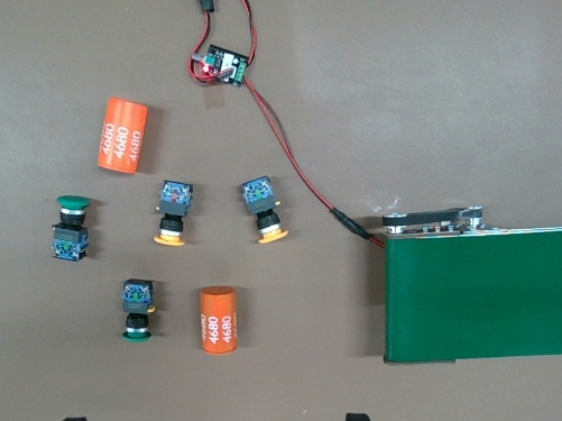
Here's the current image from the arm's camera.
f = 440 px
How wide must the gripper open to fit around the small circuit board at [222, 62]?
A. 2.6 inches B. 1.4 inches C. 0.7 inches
B

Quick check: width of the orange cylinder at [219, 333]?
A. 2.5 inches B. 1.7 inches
B

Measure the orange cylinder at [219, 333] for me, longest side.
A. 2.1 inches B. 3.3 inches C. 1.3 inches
B

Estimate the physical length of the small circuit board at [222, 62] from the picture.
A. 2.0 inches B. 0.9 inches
A

